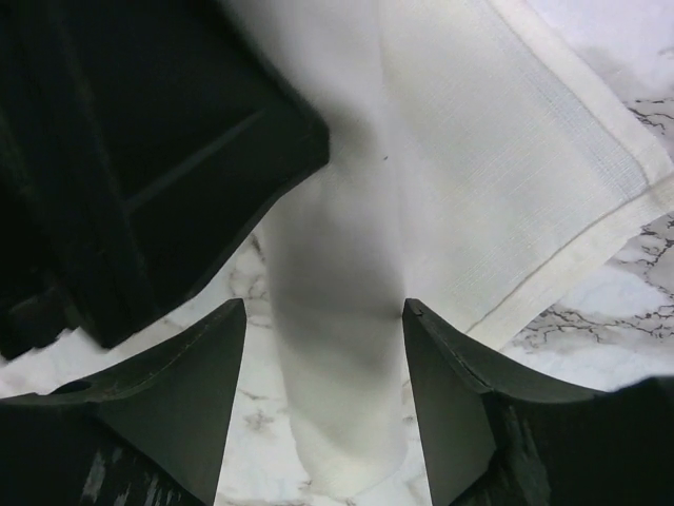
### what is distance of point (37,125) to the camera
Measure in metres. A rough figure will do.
Maybe 0.05 metres.

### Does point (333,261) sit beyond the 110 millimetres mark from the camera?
yes

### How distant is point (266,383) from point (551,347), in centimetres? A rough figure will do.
Looks like 14 centimetres.

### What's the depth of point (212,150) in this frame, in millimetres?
That's 82 millimetres.

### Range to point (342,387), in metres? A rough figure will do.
Approximately 0.19 metres.

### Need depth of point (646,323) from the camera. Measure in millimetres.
About 181 millimetres from the camera.

